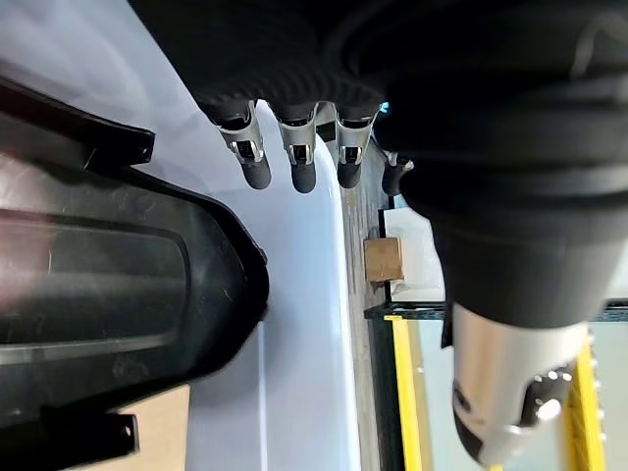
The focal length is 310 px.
The range from the camera to the surface at <597, 294> is 5.4 cm.
Measured from the camera, the surface at <145, 341> is 18.6 cm away.
Between the surface at <472, 318> and the surface at <122, 192>, the greater distance from the camera belongs to the surface at <122, 192>.
The estimated distance from the surface at <122, 192> to the surface at <472, 318> is 19.3 cm.
